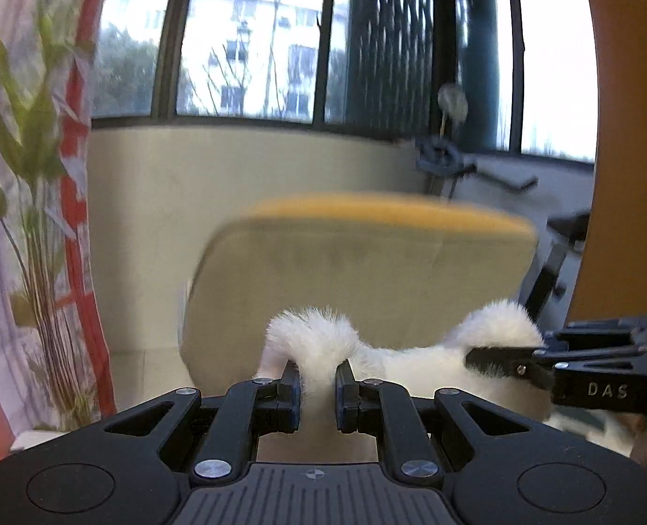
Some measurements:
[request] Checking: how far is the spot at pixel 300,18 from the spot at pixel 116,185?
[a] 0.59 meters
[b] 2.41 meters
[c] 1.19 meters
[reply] [c] 1.19 meters
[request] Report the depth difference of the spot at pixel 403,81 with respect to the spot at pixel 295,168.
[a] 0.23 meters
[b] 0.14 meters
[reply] [a] 0.23 meters
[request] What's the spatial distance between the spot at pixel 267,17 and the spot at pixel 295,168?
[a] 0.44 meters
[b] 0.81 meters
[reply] [b] 0.81 meters
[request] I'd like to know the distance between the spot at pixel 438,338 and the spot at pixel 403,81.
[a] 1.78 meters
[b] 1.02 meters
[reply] [a] 1.78 meters
